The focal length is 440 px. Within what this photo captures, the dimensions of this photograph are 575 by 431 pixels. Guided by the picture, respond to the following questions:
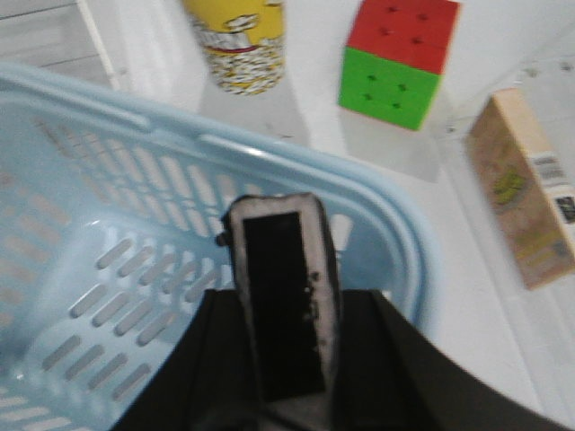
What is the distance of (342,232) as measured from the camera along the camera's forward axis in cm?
29.4

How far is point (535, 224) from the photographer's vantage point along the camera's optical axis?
360mm

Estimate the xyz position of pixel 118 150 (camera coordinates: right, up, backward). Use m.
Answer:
(-0.111, 0.036, -0.296)

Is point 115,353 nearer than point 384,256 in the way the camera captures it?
No

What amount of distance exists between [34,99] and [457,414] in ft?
0.972

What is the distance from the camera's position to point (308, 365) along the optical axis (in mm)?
87

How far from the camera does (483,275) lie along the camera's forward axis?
403 mm

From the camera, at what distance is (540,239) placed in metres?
0.358

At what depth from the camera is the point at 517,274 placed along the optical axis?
0.402 meters

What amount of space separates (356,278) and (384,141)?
19.2 cm

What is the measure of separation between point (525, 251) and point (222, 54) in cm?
32.5

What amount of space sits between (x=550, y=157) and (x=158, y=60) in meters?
0.402

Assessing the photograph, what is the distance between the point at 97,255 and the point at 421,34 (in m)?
0.354

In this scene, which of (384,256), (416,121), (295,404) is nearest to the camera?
(295,404)

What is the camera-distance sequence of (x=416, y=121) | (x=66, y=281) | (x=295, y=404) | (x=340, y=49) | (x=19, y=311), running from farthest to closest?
(x=340, y=49) > (x=416, y=121) > (x=66, y=281) > (x=19, y=311) > (x=295, y=404)

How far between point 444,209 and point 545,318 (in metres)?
0.126

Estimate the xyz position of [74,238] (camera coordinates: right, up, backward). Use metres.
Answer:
(-0.193, -0.031, -0.408)

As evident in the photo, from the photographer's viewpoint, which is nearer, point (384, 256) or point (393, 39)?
point (384, 256)

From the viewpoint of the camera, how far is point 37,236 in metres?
0.367

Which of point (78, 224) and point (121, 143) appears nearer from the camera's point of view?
point (121, 143)

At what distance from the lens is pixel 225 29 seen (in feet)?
1.269

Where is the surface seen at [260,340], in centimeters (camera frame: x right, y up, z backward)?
(-0.5, -2.8, -9.1)

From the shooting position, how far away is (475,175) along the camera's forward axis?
0.438 meters
